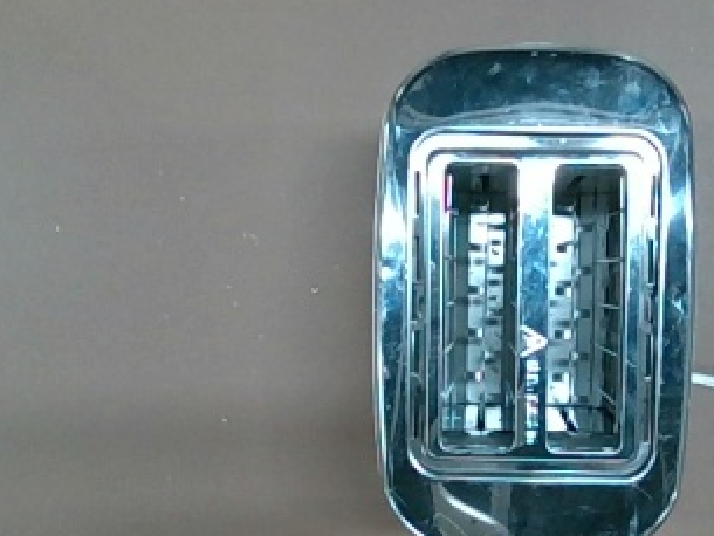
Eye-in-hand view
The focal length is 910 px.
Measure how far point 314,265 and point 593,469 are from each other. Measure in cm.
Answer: ~26.9 cm
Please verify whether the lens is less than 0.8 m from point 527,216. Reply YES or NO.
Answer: YES
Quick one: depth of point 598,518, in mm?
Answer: ~419 mm
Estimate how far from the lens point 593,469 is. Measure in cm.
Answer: ~42.0 cm
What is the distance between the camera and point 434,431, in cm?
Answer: ~43.5 cm
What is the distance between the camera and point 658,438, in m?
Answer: ~0.418 m
